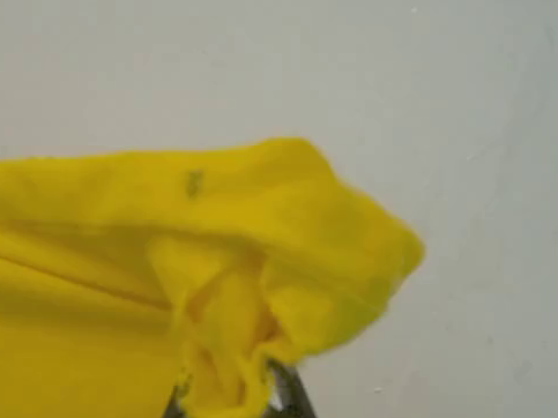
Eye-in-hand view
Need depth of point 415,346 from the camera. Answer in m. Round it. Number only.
0.25

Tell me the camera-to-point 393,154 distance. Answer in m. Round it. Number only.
0.24

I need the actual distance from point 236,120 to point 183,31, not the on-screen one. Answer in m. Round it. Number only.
0.04

